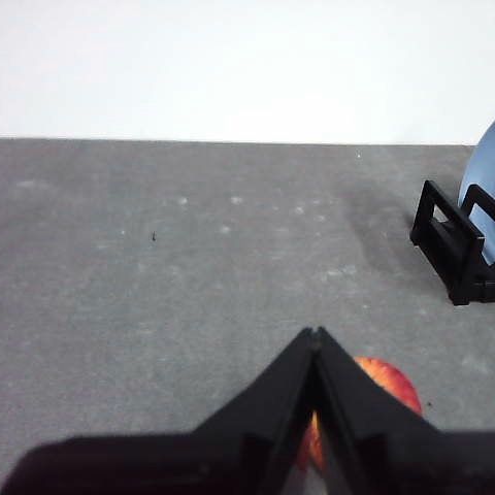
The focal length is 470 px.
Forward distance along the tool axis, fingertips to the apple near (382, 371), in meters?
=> Approximately 0.129 meters
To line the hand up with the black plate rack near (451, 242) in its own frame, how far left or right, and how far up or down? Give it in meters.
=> 0.139 meters to the right and 0.090 meters down
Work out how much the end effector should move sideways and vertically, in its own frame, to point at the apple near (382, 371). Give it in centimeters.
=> 4.0 centimeters to the right and 9.5 centimeters down
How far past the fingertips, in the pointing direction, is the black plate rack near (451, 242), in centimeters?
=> Approximately 34.2 centimeters
